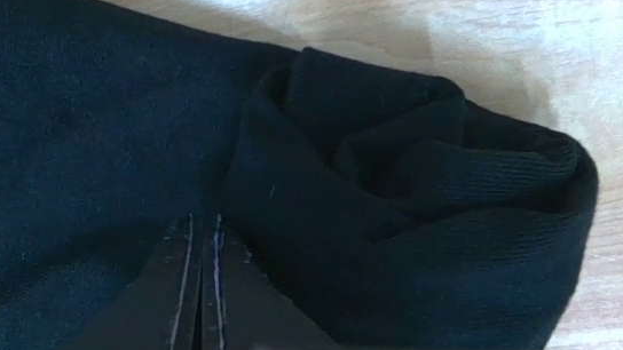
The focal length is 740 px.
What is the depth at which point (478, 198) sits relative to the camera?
134 mm

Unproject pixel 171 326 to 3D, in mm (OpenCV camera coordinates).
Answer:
(-17, 18, 88)

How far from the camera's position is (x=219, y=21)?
142 mm

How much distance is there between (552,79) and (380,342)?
58 mm

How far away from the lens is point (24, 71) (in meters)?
0.137

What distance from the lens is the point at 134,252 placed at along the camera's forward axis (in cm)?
15.5

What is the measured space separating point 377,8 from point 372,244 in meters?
0.043

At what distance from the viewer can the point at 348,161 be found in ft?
0.446

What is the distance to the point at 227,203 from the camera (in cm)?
14.1

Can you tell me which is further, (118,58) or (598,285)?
(598,285)

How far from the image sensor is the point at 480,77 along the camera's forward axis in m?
0.144

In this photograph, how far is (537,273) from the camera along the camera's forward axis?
0.134m

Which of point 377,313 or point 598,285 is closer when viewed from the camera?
point 377,313

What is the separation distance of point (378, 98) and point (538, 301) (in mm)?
45

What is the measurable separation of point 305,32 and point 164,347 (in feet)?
0.255

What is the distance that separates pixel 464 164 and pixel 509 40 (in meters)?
0.025

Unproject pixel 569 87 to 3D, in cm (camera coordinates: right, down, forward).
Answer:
(4.7, -1.6, 14.3)

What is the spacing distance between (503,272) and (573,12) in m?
0.047

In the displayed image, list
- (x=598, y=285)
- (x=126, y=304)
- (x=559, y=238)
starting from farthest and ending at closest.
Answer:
(x=598, y=285) > (x=559, y=238) > (x=126, y=304)

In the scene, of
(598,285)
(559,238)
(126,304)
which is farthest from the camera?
(598,285)

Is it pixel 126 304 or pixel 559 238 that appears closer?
pixel 126 304

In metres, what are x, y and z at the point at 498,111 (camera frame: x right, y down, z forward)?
(0.035, -0.012, 0.147)

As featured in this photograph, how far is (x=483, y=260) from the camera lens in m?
0.132
